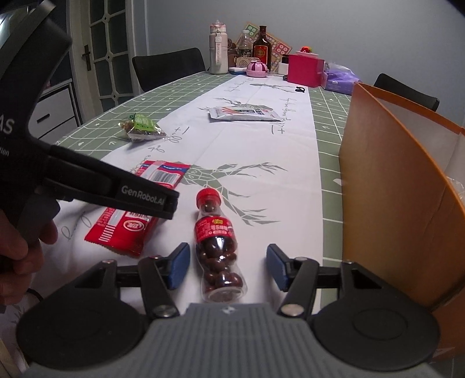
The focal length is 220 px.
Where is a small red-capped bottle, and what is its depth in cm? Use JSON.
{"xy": [223, 284], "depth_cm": 11.1}
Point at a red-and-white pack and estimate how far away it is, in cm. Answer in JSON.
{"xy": [121, 230], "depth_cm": 18.0}
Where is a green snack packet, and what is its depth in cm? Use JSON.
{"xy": [139, 128], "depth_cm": 30.1}
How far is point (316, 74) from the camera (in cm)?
67.3
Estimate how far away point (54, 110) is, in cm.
130.3
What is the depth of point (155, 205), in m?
0.12
